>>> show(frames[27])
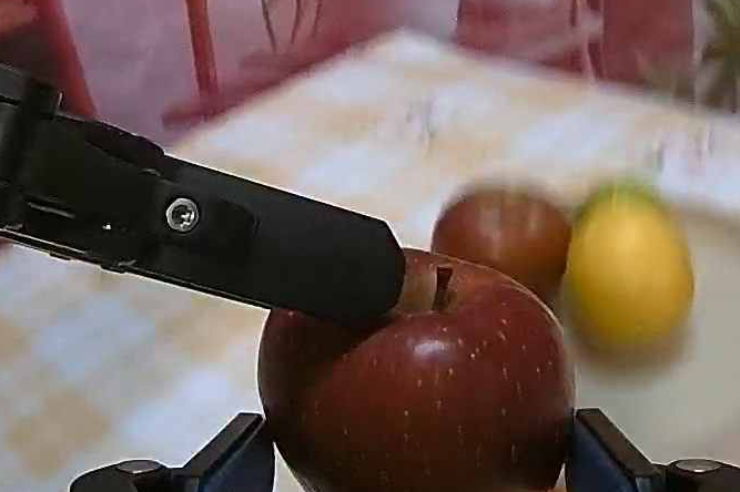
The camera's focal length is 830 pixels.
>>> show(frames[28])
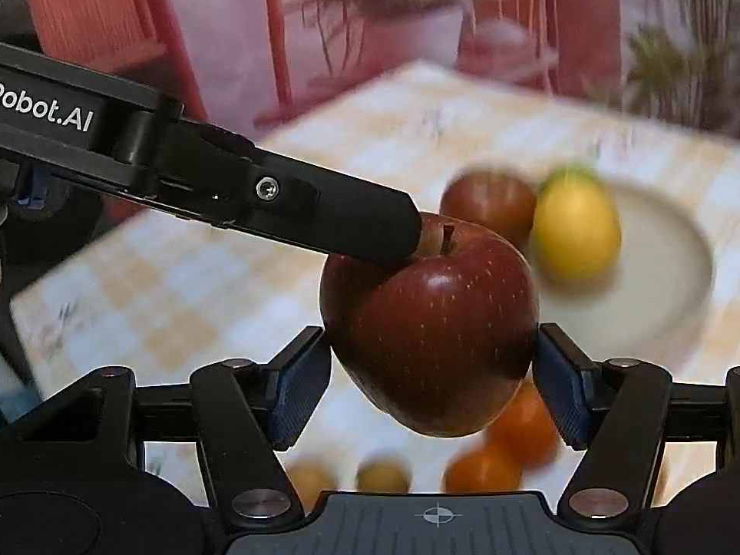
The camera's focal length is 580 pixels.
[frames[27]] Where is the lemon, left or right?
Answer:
right
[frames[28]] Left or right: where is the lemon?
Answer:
right
